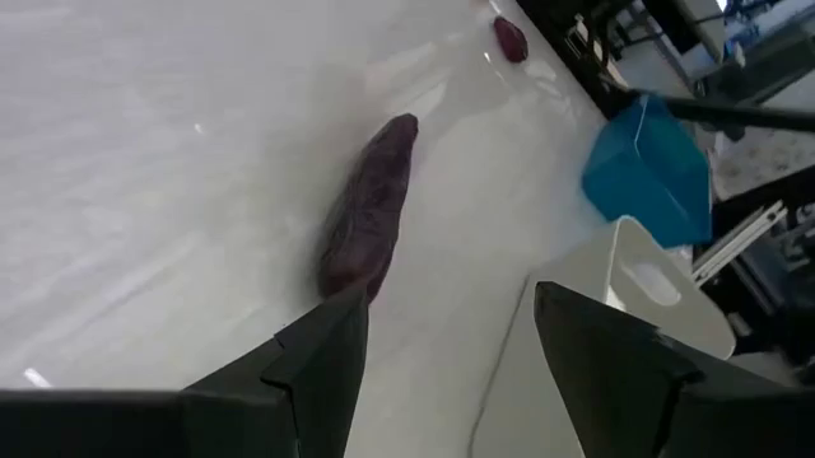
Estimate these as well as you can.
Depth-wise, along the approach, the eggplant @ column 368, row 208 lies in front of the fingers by 10.6cm.
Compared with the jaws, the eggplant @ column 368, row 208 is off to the left.
